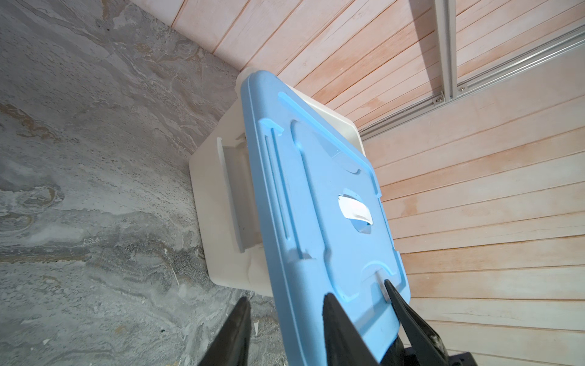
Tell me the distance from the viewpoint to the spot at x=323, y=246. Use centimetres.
19.4 cm.
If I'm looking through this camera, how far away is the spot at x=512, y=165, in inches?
23.2 in.
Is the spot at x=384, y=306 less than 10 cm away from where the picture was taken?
No.
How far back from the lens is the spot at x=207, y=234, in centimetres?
27.2 cm.
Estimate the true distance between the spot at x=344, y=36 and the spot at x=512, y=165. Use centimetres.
60.0 cm.
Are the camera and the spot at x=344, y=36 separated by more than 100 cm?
No.
